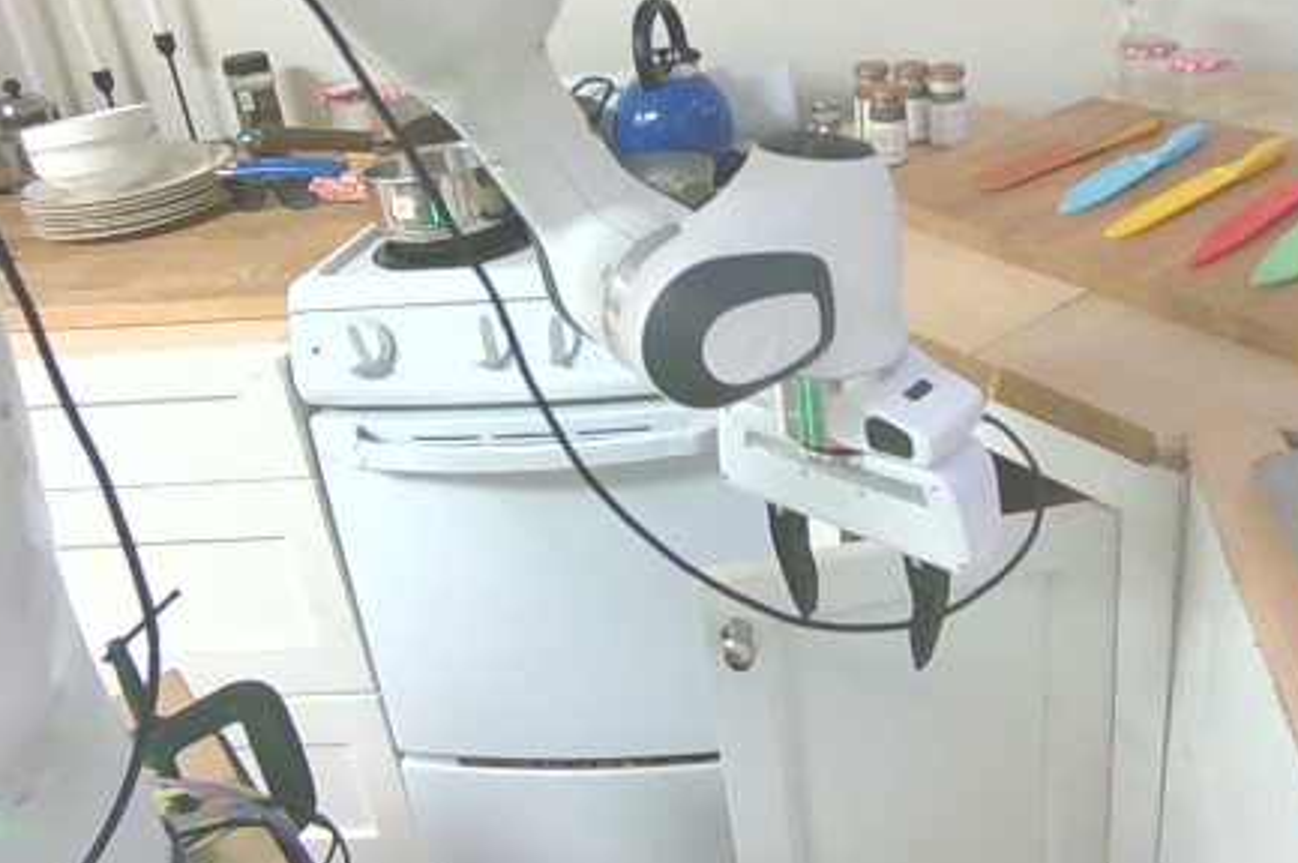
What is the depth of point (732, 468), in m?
0.79
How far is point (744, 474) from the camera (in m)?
0.79
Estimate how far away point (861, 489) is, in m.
0.72
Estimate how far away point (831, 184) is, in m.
0.63
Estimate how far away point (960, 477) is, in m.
0.67
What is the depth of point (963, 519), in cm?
66.9
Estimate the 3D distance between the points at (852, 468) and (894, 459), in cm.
5.1
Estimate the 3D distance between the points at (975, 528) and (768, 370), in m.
0.16
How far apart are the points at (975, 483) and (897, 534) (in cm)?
6.9
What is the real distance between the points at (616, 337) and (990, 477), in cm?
23.3
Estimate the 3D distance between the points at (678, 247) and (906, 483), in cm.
20.5
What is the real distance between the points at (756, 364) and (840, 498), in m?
0.16
